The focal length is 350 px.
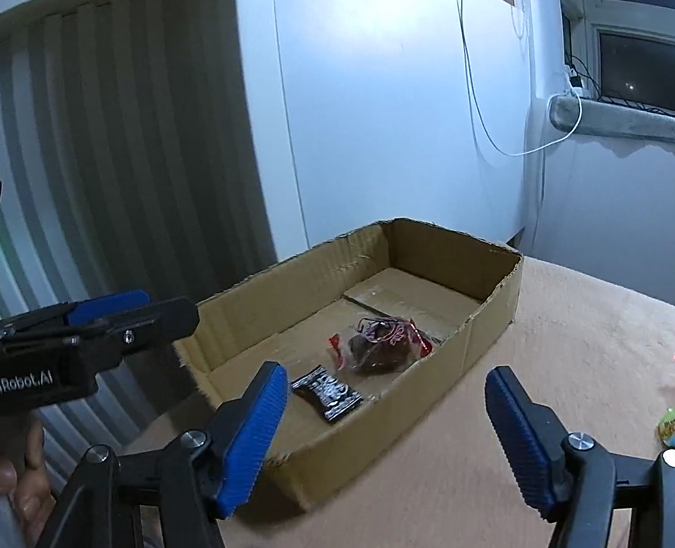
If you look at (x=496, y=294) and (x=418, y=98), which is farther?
(x=418, y=98)

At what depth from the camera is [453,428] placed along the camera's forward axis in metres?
0.209

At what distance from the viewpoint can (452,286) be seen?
0.347 metres

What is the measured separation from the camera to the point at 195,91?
0.325m

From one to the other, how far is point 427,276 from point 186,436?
325 mm

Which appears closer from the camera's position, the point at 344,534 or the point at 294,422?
the point at 344,534

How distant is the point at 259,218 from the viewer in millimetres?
307

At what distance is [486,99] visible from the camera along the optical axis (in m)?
0.498

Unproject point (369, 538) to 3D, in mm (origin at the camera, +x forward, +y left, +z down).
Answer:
(152, -12, 144)

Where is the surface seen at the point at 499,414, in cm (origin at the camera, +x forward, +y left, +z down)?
(9.1, -4.8, 4.2)

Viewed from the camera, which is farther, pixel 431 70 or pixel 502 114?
pixel 502 114

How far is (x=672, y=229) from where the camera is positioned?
1.548ft

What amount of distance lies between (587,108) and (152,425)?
2.840ft

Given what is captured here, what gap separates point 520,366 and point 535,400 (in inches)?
1.47

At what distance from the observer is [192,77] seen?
1.041 feet

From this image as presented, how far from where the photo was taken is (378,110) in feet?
1.169

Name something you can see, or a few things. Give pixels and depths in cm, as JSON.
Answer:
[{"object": "black patterned packet", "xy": [327, 394], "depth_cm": 23.9}, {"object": "shallow cardboard box", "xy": [439, 370], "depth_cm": 20.6}]

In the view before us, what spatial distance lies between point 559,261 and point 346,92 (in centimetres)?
68.8
